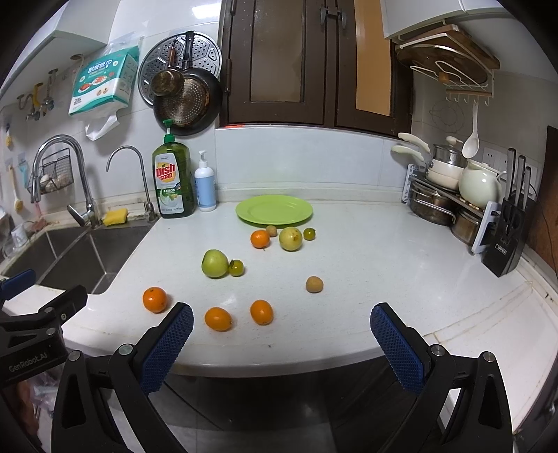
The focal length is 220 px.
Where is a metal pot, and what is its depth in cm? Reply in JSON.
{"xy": [427, 202], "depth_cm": 60.1}
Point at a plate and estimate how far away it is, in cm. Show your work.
Position in the image: (264, 209)
Edges: (235, 210), (312, 210)
Size in the image = 312 - 235 = 77 px
Actual size ≈ 21.9 cm
Depth = focal length · actual size / size in the image = 220 · 21.9 / 77 = 62.6 cm
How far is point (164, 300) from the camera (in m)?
0.288
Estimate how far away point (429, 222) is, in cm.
63.5
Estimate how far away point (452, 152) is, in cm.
51.4
